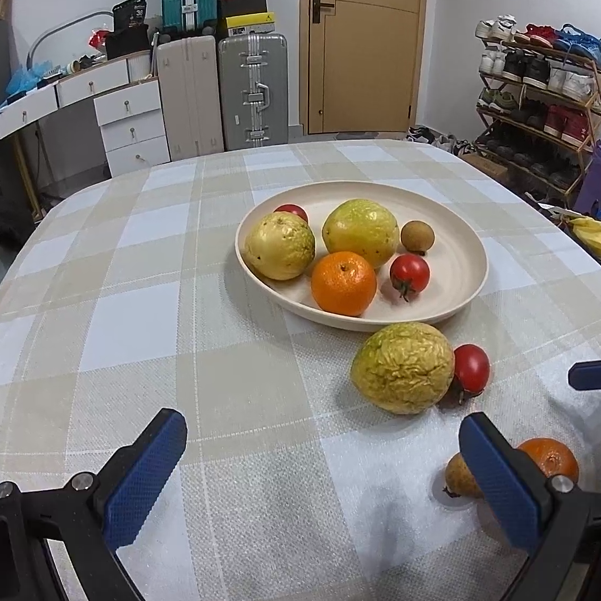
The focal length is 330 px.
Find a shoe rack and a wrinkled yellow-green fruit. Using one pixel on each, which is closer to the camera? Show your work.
Shoe rack: at (538, 96), depth ≈ 122.3 cm
Wrinkled yellow-green fruit: at (403, 368), depth ≈ 16.6 cm
Compare the depths: 16.6 < 122.3
Closer: wrinkled yellow-green fruit
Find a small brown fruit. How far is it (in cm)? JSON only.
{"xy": [458, 476], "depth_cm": 14.7}
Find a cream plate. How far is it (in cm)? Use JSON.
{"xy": [464, 282], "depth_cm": 27.7}
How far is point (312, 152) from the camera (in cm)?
53.4
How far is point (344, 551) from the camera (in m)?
0.137
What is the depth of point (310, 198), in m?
0.357
